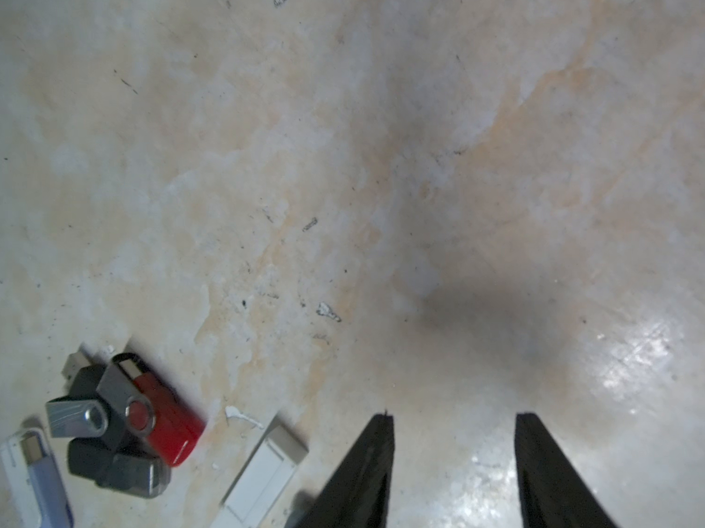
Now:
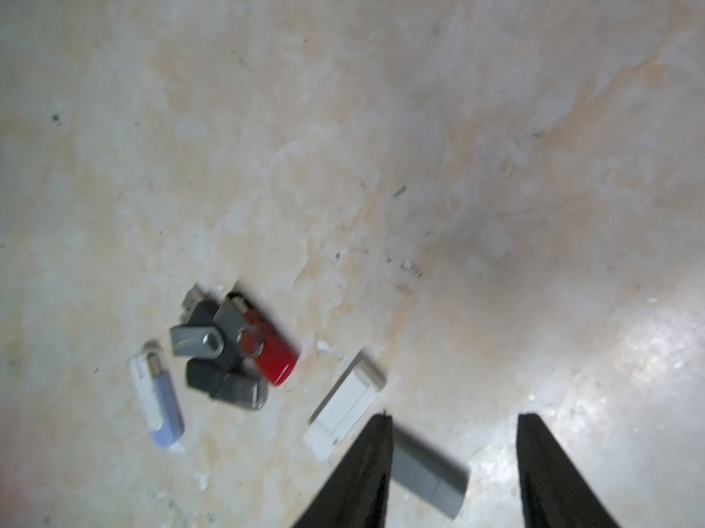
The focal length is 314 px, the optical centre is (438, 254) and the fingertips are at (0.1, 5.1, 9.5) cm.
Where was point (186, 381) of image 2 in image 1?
[69, 467]
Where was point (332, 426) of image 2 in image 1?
[244, 511]
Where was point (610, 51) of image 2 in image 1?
[532, 55]
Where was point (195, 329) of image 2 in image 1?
[74, 403]
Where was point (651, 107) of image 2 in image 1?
[581, 116]
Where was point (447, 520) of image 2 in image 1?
out of view
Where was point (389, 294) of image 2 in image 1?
[305, 345]
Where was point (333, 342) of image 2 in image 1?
[244, 406]
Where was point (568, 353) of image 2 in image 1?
[512, 404]
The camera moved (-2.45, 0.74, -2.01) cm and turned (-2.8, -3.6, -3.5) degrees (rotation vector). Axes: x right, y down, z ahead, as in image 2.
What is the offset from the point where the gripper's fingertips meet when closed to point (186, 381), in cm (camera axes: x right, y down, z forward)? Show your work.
Match in image 1: (69, 467)
Lens distortion: small
With the camera's turn undone = (69, 467) rotated by (2.8, 3.6, 3.5) degrees = (112, 412)
Disparity in x = 112 − 186 = -74 px
Pixels from centre = 112 − 438 = -326 px
Depth = (focal length × move right − pixels from centre × move ahead) / disparity = (314 × (-2.45) − (-326) × (-2.01)) / (-74) = (-769.3 − 655.26) / (-74) = -1424.56 / (-74) = 19.3 cm
Right of the camera ≈ -15.6 cm
Down from the camera ≈ 7.3 cm
From the fingertips = (right, down, depth) − fingertips = (-15.6, 7.3, 19.3) − (0.1, 5.1, 9.5) = (-15.7, 2.2, 9.8) cm
Between the fingers? no
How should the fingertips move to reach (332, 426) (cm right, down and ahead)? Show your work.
Match in image 1: (244, 511)
Lens distortion: small
With the camera's turn undone = (244, 511) rotated by (2.8, 3.6, 3.5) degrees = (263, 467)
Disparity in x = 263 − 332 = -69 px
Pixels from centre = 263 − 438 = -175 px
Depth = (focal length × move right − pixels from centre × move ahead) / disparity = (314 × (-2.45) − (-175) × (-2.01)) / (-69) = (-769.3 − 351.75) / (-69) = -1121.05 / (-69) = 16.2 cm
Right of the camera ≈ -5.5 cm
Down from the camera ≈ 8.3 cm
From the fingertips = (right, down, depth) − fingertips = (-5.5, 8.3, 16.2) − (0.1, 5.1, 9.5) = (-5.6, 3.2, 6.7) cm
Between the fingers? no
